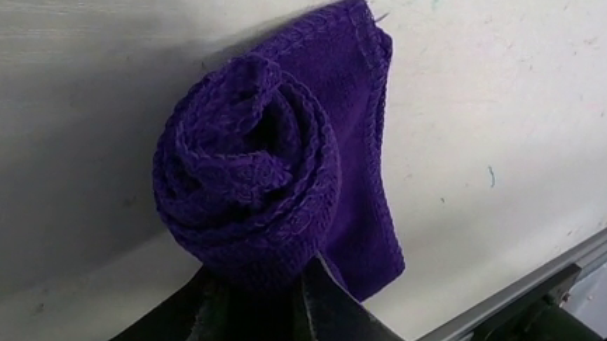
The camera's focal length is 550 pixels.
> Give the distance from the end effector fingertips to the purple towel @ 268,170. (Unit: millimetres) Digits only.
45
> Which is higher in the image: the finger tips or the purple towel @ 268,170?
the purple towel @ 268,170
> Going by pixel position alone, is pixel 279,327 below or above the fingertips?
below
